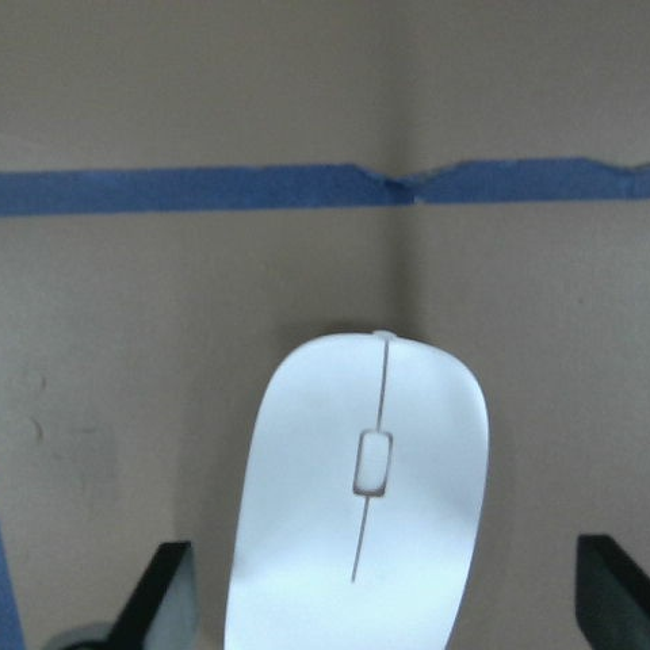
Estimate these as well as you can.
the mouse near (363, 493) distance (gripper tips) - 22 millimetres.
